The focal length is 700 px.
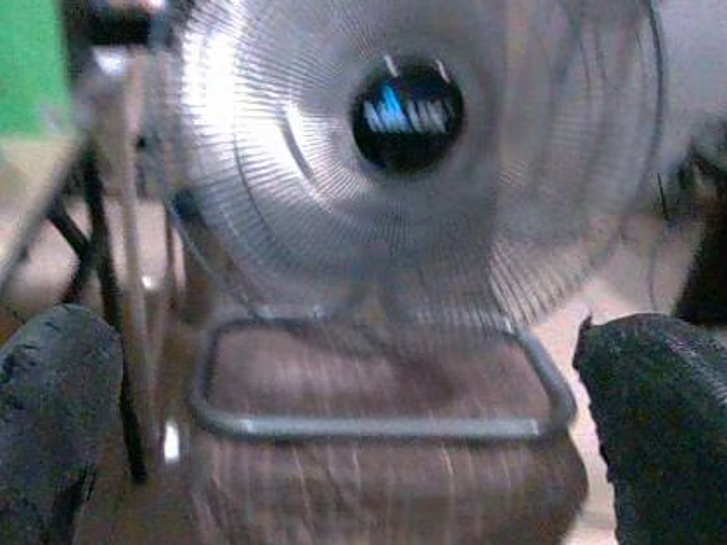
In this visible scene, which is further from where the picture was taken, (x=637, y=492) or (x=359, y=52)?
(x=359, y=52)

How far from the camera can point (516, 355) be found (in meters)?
0.705

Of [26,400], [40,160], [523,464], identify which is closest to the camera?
[26,400]

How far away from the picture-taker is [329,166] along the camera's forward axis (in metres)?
0.601

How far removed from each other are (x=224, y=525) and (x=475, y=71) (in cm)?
44.0

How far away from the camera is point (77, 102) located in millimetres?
557

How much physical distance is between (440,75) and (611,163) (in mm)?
166

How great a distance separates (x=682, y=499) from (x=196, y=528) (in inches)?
23.75

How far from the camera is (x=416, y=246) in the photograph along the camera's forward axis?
2.097 ft

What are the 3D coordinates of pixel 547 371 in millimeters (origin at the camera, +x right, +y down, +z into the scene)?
(175, 95, 687)

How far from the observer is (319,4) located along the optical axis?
560mm

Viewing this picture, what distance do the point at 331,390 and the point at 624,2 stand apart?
40.9 cm

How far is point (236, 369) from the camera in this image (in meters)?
0.688

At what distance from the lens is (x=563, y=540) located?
643mm

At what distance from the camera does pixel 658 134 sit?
1.979ft

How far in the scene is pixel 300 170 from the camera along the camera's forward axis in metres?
0.599

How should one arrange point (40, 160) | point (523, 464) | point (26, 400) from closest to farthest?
point (26, 400) → point (40, 160) → point (523, 464)

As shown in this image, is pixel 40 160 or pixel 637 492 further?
pixel 40 160

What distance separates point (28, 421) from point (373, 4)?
1.818ft

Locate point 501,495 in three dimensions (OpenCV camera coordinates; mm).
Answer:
(120, 197, 626)

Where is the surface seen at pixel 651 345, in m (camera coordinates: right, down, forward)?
(0.034, 0.009, 0.087)

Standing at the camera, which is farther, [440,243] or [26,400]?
[440,243]

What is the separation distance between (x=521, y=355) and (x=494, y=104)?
0.828ft
